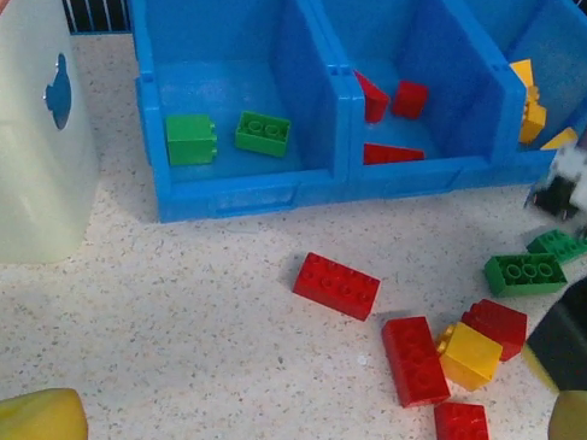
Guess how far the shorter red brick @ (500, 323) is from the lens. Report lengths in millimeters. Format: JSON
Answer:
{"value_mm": 360}
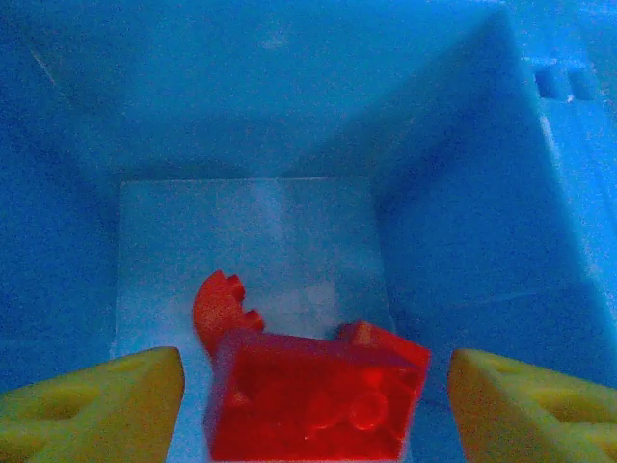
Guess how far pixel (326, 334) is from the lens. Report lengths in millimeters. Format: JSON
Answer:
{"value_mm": 174}
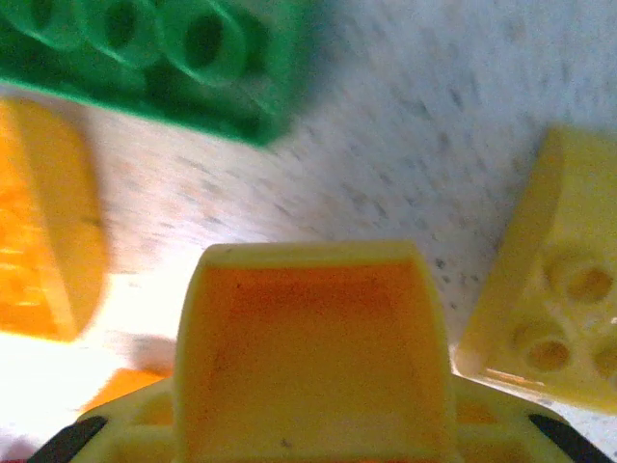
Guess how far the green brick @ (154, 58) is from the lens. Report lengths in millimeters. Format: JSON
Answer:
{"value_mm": 69}
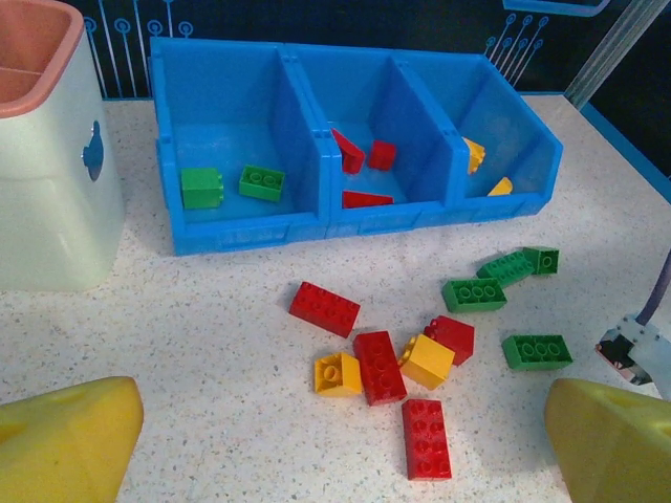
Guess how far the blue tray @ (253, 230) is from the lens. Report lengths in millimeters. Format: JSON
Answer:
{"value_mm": 392}
